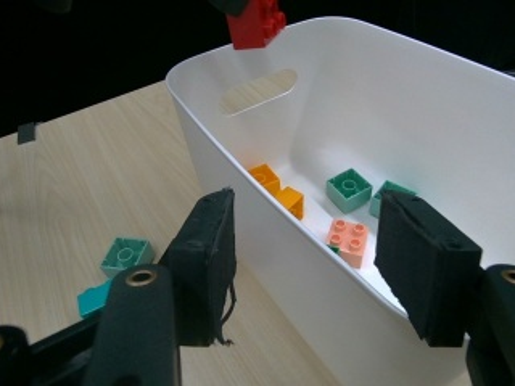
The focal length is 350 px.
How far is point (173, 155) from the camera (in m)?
0.42
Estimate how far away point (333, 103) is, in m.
0.35
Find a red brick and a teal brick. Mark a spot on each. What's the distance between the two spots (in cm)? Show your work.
Red brick: at (256, 23), depth ≈ 17.9 cm
Teal brick: at (348, 188), depth ≈ 32.9 cm
Offset in the image plane ≈ 11.4 cm
Depth offset = 32.9 - 17.9 = 15.0 cm
Total distance = √(offset in the image plane² + depth offset²) = √(11.4² + 15.0²) = 18.8 cm
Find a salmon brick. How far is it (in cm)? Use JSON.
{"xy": [348, 238], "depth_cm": 28.9}
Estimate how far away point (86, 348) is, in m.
0.06
